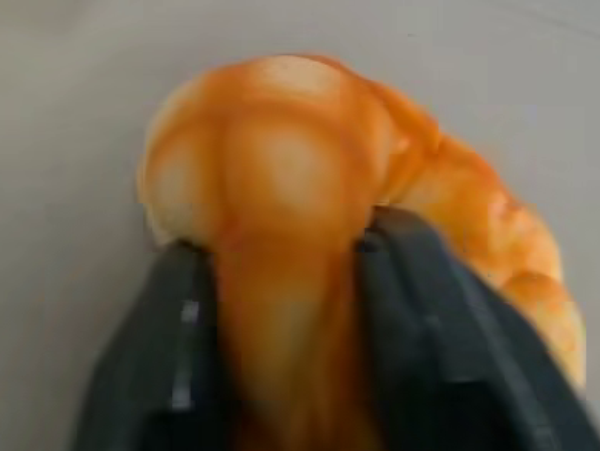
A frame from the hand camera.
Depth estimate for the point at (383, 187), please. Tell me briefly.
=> About 9.8 cm.
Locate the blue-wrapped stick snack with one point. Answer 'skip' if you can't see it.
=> skip
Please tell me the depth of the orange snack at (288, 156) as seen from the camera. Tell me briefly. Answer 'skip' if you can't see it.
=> About 8.0 cm from the camera.
